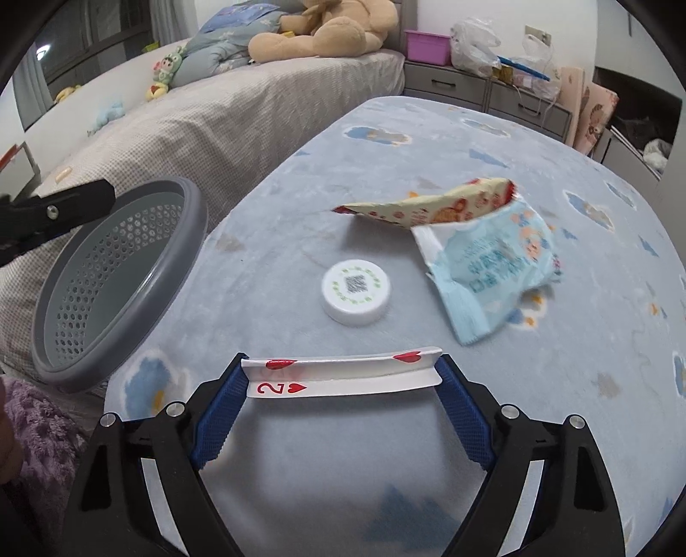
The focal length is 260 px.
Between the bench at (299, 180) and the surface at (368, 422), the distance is 21 centimeters.
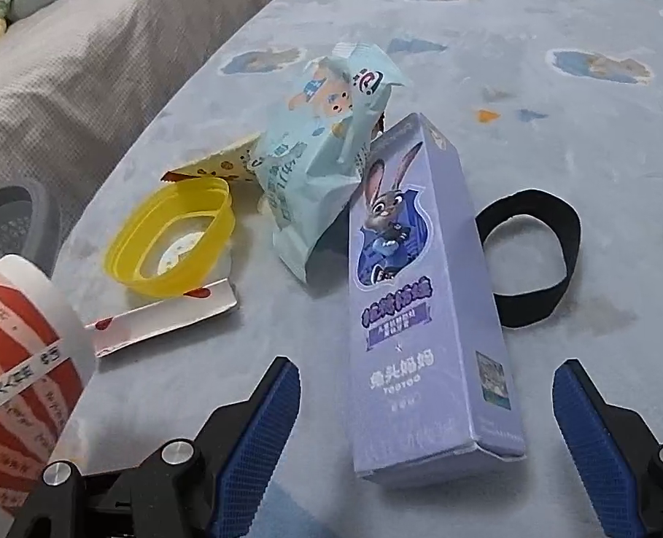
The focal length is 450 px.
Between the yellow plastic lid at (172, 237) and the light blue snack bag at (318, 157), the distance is 11 centimeters.
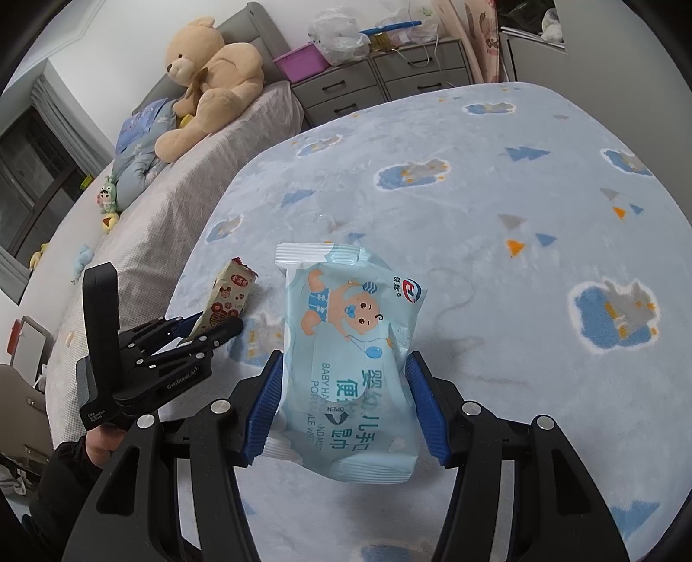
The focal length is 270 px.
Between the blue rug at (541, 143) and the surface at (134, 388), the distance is 46 centimeters.
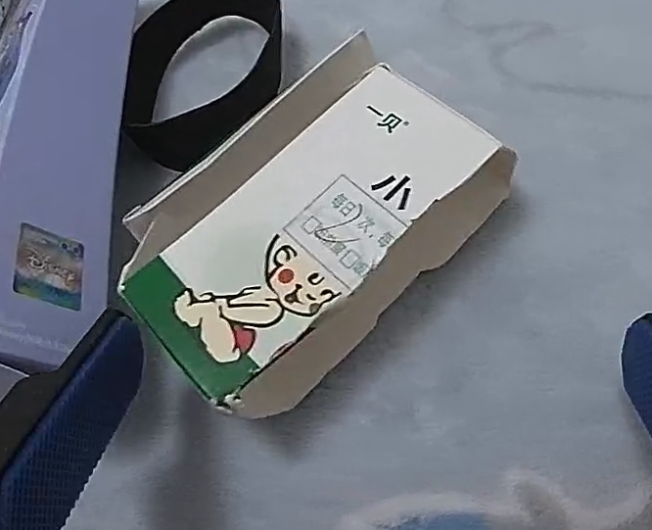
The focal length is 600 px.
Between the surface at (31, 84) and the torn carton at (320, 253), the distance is 8 centimeters.
